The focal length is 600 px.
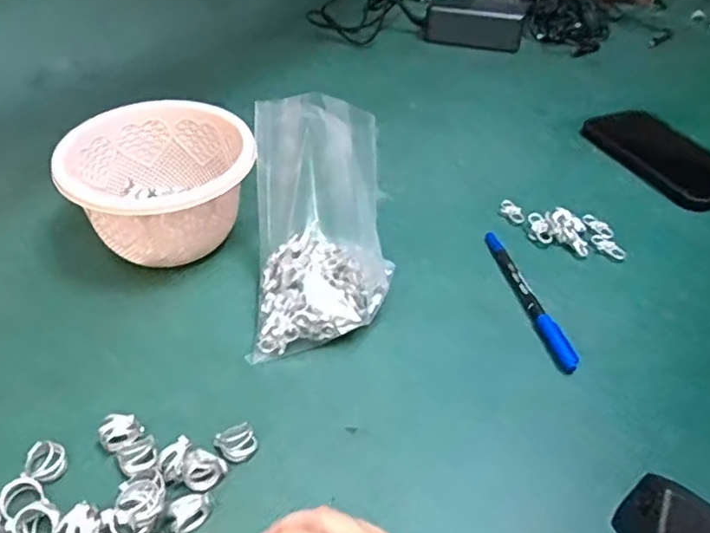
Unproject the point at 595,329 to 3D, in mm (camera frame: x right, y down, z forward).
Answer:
(174, 45, 452)

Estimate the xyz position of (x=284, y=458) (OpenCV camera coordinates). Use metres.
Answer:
(-0.042, 0.115, 0.366)

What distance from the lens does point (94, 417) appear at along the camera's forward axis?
38.4 cm

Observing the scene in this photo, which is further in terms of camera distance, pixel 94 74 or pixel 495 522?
pixel 94 74

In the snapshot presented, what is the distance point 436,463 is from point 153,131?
0.351 metres

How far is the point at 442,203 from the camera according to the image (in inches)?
21.74

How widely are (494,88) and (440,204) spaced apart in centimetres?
27.3

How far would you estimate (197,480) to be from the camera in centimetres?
34.3

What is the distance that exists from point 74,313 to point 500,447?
312 millimetres

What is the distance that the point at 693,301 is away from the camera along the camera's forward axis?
483mm

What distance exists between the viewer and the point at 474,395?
1.345ft

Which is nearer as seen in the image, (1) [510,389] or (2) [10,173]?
(1) [510,389]

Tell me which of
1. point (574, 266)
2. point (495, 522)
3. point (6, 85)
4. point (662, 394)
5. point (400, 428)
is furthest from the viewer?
point (6, 85)

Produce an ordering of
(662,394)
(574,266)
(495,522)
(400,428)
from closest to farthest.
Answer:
(495,522), (400,428), (662,394), (574,266)

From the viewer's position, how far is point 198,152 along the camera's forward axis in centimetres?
51.8

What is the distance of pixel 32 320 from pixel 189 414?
15.0cm

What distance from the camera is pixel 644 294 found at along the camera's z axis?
19.15 inches

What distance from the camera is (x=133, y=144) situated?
1.645ft

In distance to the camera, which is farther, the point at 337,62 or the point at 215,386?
the point at 337,62

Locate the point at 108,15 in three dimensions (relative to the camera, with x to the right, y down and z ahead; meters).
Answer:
(-0.364, -0.372, 0.854)

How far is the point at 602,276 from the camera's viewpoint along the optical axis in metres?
0.497

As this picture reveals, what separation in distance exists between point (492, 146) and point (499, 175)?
55 mm

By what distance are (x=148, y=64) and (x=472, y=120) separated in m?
0.387
